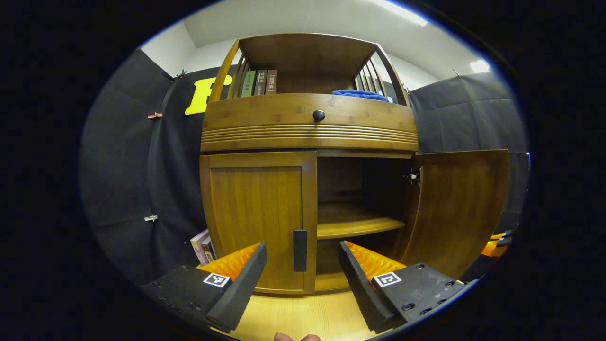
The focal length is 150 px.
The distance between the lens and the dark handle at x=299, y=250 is 31.2cm.
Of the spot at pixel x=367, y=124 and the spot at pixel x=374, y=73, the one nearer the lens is the spot at pixel x=367, y=124.
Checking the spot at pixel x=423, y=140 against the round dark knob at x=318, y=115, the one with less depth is the round dark knob at x=318, y=115.
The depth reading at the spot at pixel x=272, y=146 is 32.1cm.
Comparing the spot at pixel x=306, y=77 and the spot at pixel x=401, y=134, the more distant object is the spot at pixel x=306, y=77.
